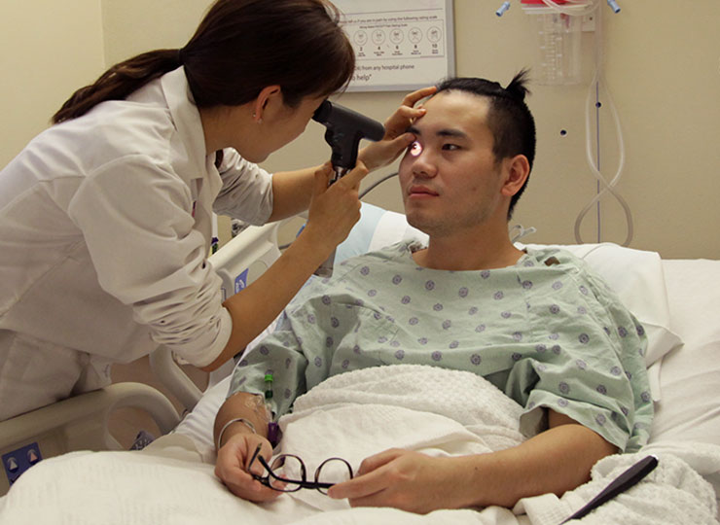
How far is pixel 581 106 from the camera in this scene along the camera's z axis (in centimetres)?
289

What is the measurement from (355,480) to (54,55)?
8.45 feet

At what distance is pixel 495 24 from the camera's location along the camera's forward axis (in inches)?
116

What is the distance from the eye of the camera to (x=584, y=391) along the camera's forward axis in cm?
153

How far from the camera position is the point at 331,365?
1793 mm

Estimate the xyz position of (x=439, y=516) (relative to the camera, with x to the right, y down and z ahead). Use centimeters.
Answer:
(12, 39, 121)

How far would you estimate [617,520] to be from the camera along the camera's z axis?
125 centimetres

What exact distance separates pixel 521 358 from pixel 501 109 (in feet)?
2.07

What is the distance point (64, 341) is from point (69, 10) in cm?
222

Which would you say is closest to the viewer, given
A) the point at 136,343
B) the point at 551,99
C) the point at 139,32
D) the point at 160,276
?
the point at 160,276

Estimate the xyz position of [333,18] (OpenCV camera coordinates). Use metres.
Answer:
(-0.05, -0.46, 1.49)

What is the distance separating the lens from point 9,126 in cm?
301

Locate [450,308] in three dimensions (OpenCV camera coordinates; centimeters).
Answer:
(20, 10, 180)

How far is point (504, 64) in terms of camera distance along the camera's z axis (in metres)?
2.96

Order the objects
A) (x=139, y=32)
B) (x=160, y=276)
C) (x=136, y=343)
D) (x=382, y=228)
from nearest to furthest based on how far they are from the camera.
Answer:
(x=160, y=276) → (x=136, y=343) → (x=382, y=228) → (x=139, y=32)

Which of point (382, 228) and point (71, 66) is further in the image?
point (71, 66)

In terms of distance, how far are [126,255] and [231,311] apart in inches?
10.6

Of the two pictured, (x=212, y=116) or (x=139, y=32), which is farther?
(x=139, y=32)

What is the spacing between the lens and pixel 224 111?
149 cm

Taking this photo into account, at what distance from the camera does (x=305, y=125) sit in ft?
5.18

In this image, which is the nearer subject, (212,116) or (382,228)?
(212,116)

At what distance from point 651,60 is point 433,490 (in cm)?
204

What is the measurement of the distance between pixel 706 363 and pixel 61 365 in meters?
1.40
